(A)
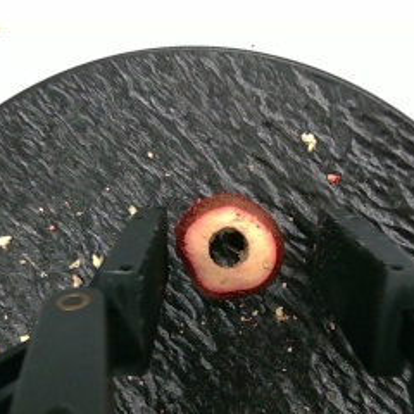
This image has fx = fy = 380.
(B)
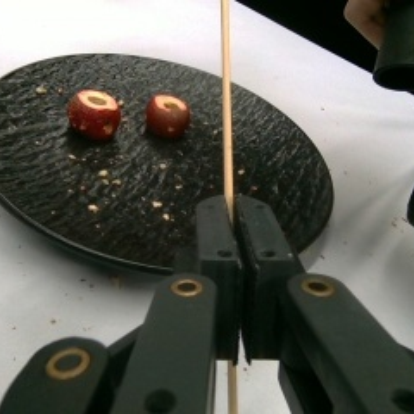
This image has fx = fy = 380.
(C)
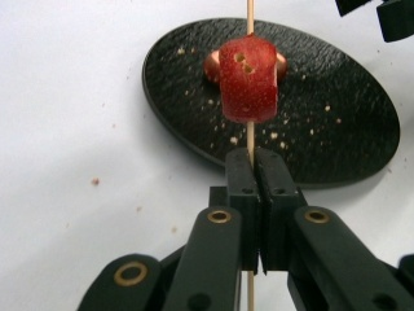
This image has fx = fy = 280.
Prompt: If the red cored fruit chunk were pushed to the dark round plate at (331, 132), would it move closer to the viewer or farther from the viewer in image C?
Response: Farther

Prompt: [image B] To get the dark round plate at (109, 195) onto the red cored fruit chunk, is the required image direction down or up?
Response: Up

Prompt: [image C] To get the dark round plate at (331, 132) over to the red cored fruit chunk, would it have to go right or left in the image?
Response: Left

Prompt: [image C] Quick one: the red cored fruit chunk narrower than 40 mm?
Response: Yes

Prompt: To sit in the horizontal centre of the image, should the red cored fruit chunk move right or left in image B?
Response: Right

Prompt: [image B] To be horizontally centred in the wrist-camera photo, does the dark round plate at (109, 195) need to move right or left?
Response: Right

